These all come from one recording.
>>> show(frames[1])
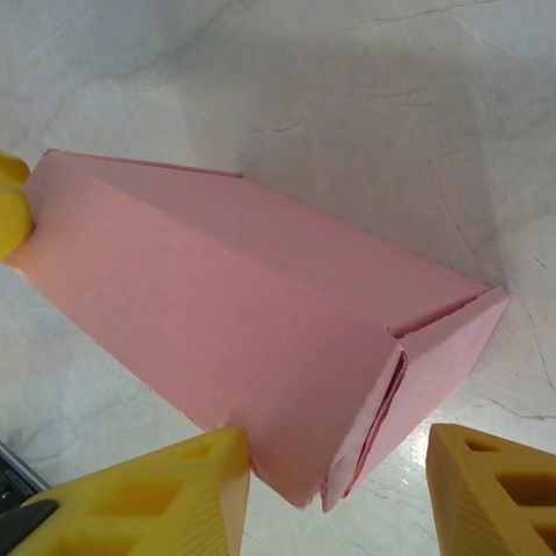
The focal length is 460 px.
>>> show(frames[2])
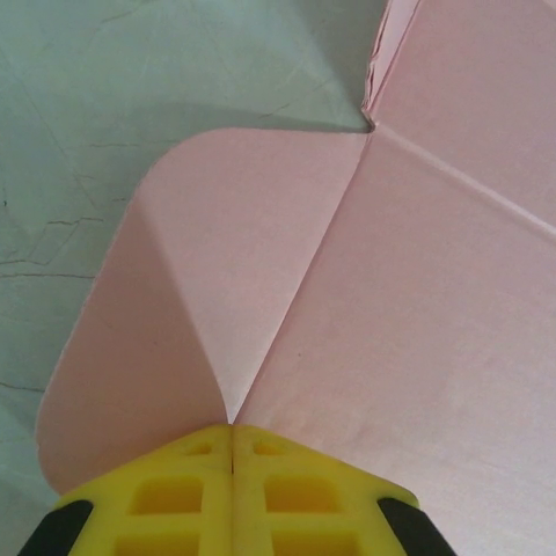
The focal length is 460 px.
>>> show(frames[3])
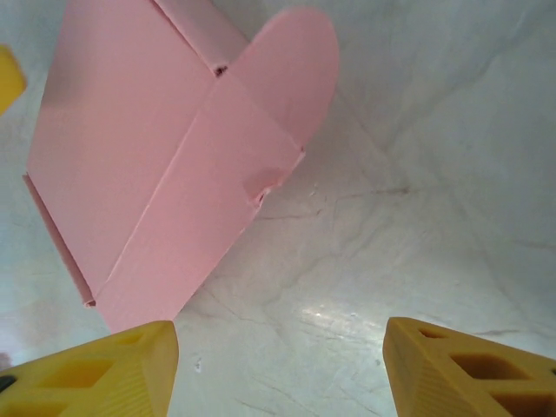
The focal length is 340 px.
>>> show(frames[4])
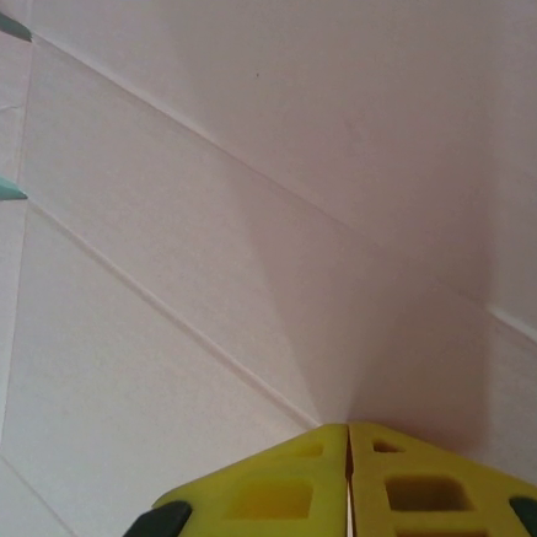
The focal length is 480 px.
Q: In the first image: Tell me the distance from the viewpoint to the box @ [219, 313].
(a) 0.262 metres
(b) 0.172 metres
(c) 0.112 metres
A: c
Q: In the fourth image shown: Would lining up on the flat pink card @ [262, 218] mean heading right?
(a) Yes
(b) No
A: b
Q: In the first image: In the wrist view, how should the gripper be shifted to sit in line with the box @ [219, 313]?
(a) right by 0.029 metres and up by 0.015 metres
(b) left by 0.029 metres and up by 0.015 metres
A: b
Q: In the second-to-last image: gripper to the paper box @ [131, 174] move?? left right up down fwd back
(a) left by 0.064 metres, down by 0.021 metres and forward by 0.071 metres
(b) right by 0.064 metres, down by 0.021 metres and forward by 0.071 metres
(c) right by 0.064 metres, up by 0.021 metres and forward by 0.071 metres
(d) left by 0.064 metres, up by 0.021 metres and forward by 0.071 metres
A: d
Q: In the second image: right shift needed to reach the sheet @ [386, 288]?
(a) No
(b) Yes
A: b
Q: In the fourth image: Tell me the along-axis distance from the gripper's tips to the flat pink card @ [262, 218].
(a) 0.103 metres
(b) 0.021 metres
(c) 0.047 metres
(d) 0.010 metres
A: b
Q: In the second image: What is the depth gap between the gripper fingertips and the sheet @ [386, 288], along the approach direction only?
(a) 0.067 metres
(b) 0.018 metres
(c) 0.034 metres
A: b
